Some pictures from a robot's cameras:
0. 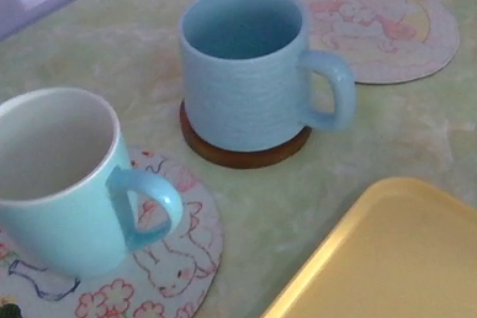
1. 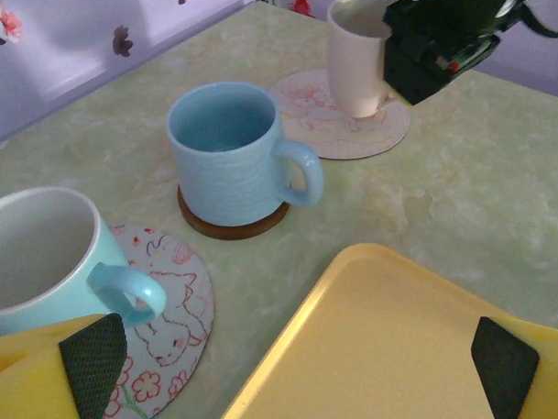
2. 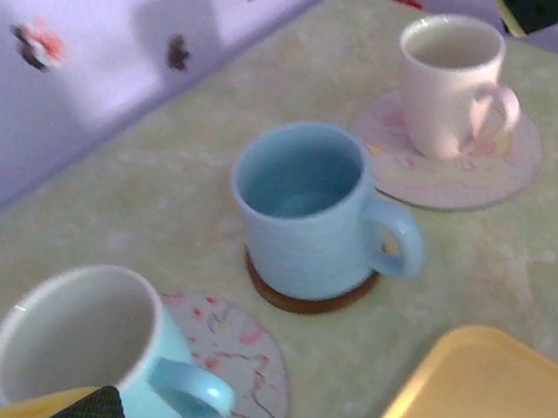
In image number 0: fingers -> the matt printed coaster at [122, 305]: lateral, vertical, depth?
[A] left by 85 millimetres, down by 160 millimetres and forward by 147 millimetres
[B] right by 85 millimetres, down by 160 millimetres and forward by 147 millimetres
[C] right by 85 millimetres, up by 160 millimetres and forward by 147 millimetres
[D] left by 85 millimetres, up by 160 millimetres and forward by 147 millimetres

A

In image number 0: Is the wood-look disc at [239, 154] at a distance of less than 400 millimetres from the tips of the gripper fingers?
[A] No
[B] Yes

B

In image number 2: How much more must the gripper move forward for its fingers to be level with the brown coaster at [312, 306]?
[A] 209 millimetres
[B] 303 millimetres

A

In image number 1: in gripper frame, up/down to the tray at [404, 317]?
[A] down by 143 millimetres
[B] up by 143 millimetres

A

